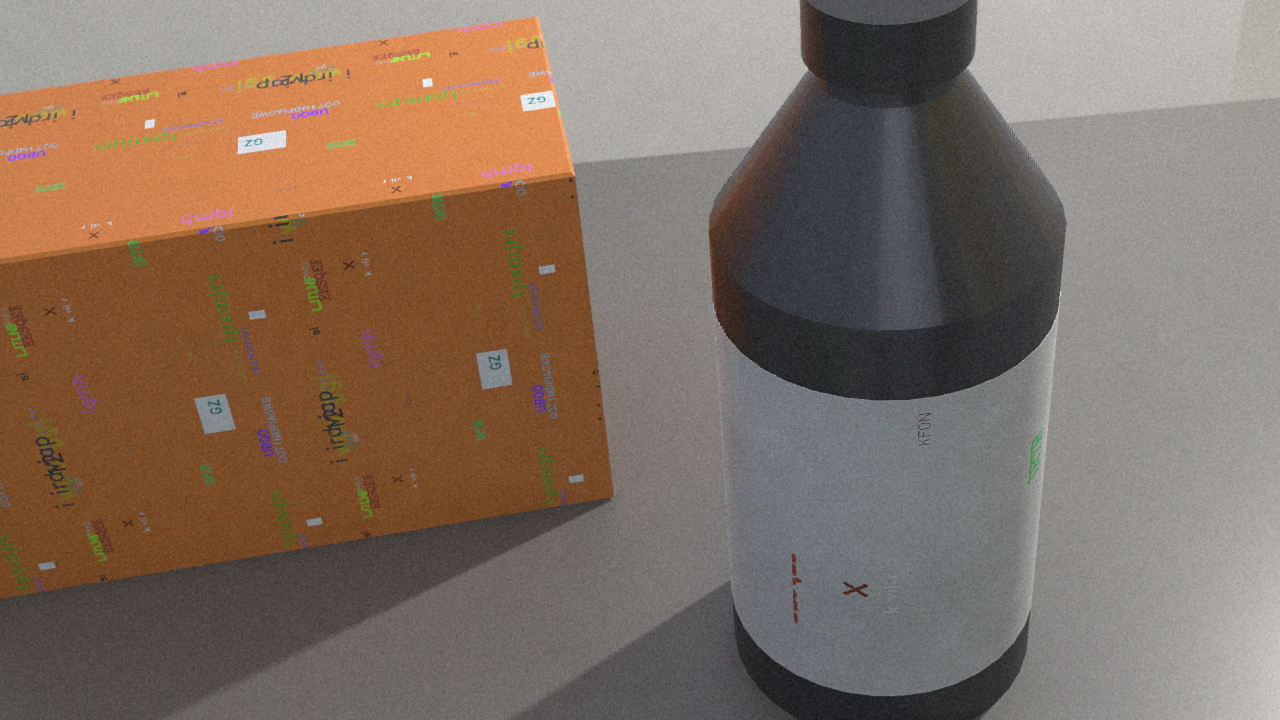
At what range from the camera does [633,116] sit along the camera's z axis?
0.794 metres

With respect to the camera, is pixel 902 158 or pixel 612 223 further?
pixel 612 223

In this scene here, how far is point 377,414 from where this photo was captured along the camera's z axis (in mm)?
412

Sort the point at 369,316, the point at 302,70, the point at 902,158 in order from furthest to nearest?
1. the point at 302,70
2. the point at 369,316
3. the point at 902,158

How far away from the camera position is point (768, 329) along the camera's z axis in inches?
12.53

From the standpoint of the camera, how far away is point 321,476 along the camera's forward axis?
0.421 meters

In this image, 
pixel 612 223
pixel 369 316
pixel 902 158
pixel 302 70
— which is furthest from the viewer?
pixel 612 223

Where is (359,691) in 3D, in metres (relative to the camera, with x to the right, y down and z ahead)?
(-0.063, 0.074, 0.400)

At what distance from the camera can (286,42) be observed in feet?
2.497

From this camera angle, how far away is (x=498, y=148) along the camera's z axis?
15.29 inches

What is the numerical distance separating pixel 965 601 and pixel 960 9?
0.405ft

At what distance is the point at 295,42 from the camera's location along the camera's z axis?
2.498 feet

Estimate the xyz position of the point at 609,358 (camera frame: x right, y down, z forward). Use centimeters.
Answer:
(-0.8, 0.0, 48.3)

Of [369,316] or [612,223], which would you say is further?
[612,223]

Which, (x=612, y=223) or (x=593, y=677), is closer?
(x=593, y=677)

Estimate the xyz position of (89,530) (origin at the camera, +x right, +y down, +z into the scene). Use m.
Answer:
(-0.130, 0.040, 0.420)

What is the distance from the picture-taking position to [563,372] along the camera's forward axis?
41.3cm

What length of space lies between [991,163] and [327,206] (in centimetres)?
14.4

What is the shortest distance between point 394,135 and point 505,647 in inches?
4.67

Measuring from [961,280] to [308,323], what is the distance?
6.10 inches

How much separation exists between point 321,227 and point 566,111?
422mm

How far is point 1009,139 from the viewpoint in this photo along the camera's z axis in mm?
316

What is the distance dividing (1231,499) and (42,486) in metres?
0.279
